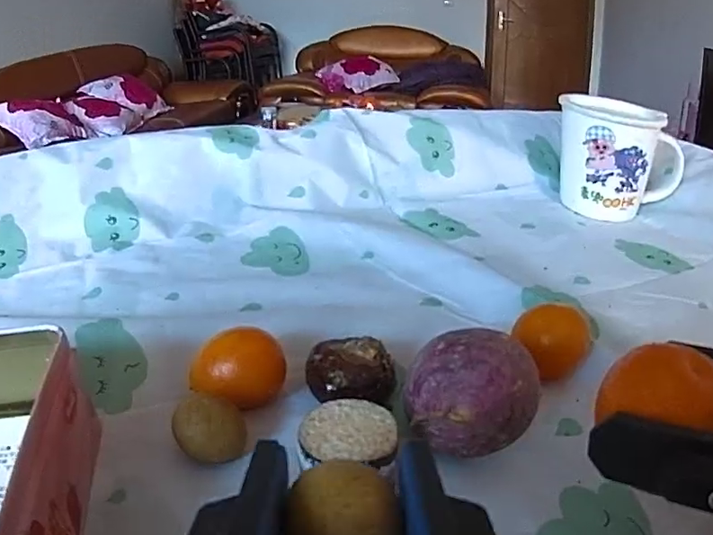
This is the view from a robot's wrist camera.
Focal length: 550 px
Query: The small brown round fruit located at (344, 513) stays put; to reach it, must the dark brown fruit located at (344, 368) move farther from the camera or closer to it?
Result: Closer
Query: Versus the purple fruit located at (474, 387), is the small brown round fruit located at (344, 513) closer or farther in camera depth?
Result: Closer
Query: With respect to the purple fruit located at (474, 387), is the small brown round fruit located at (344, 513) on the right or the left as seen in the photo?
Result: Left
